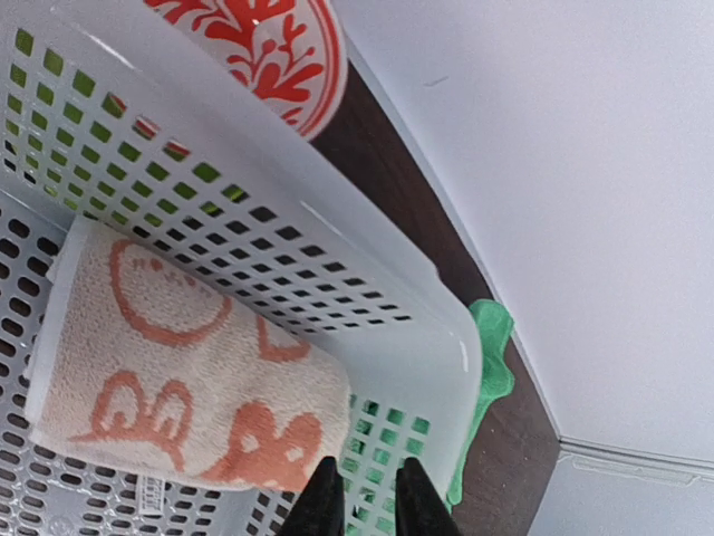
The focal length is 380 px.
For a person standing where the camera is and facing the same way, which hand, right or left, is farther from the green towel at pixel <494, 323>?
left
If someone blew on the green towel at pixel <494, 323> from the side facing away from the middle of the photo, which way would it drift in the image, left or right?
left
